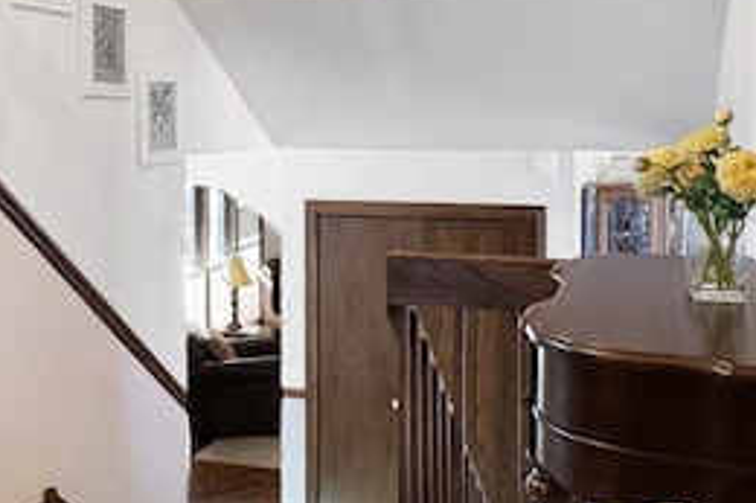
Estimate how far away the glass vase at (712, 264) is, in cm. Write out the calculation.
Endpoints: (713, 219), (712, 304)
True size ≈ 14.2 cm
Size in the image = √((713 − 712)² + (304 − 219)²) = 85 px
Focal length ≈ 1040 px
Distance = focal length × true size / size in the image = 1040 × 14.2 / 85 = 173.7 cm
